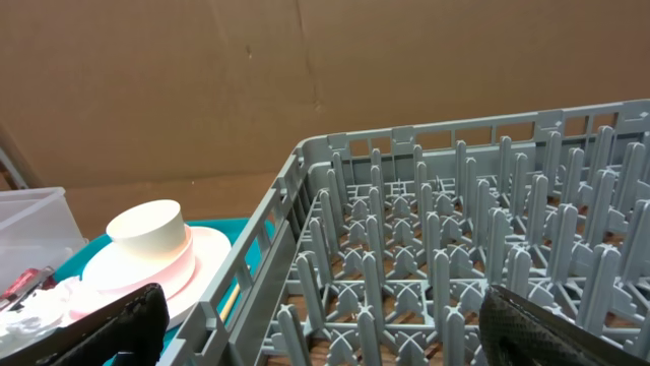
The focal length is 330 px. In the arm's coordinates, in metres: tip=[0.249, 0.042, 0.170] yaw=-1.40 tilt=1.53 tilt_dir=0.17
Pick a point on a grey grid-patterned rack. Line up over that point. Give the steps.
Grey grid-patterned rack: pixel (411, 224)
Spot straight below the gripper: below the picture
Offset right in the picture ≈ 0.083 m
Offset up in the picture ≈ 0.279 m
Picture right, in the arm's axes = (cos(yaw), sin(yaw)) = (cos(-1.40), sin(-1.40)) = (0.170, -0.985)
Picture up, in the arm's axes = (-sin(yaw), cos(yaw)) = (0.985, 0.170)
Move = offset right × picture right + offset up × picture up = 0.083 × (0.170, -0.985) + 0.279 × (0.985, 0.170) = (0.289, -0.034) m
Target = tip + move = (0.249, 0.042) + (0.289, -0.034) = (0.538, 0.008) m
Length of the move = √(0.289² + (-0.034)²) = 0.291 m
Lined up already (within 0.02 m)? 0.291 ≥ 0.02, so no
